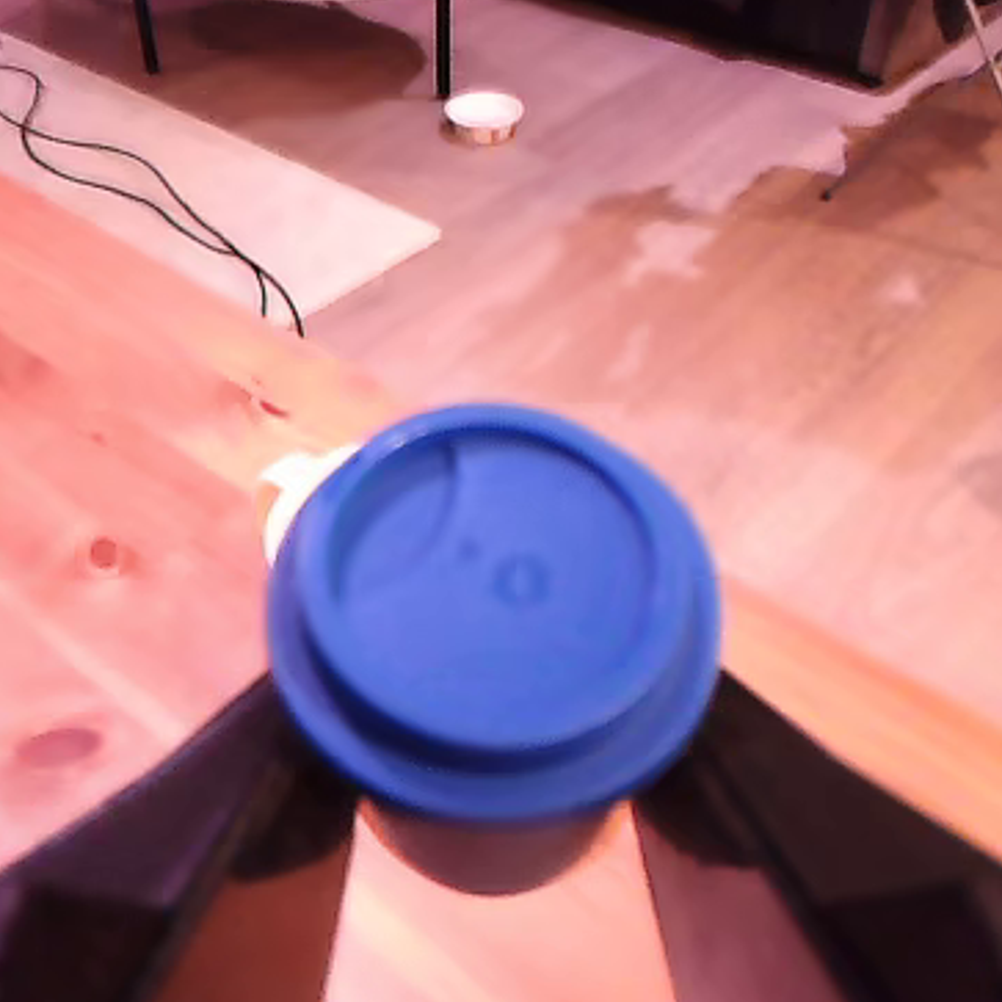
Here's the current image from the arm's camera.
> From the camera, how far is the blue coffee capsule @ (492, 608)?
3.6 inches, roughly.
> need width of the blue coffee capsule @ (492, 608)
It's about 1.4 inches across.
